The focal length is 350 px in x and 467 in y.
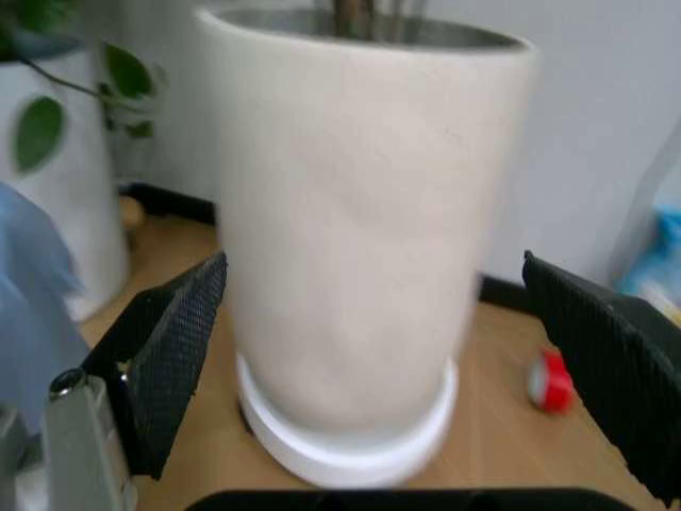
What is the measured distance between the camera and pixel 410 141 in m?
0.30

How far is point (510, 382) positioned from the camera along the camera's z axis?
72.3cm

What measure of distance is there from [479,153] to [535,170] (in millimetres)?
525

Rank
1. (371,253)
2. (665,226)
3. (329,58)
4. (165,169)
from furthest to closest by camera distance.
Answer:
(165,169), (665,226), (371,253), (329,58)

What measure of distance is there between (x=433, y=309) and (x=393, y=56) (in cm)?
21.5

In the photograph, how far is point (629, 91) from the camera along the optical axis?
65.4 centimetres

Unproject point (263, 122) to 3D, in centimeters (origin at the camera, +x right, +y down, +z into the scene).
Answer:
(-6.7, -9.4, 31.3)

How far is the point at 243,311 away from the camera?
43.7cm

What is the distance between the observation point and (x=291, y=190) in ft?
1.07

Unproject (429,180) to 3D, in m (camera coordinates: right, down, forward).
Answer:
(0.086, -0.055, 0.319)

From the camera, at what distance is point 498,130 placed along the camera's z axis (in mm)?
337

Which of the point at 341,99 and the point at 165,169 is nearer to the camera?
the point at 341,99

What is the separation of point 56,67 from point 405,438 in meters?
0.77

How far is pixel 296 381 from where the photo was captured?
429mm

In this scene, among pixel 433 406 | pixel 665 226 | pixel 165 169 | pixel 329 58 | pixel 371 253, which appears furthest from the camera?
pixel 165 169

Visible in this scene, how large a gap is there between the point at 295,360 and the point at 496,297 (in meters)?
0.66

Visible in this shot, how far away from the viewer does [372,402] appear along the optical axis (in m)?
0.43

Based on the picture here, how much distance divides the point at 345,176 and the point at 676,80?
722 mm

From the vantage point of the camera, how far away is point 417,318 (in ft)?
1.28

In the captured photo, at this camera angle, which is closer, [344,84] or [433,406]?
[344,84]

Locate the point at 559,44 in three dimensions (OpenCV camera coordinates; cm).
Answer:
(43.4, -31.6, 66.3)

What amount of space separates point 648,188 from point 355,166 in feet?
2.44
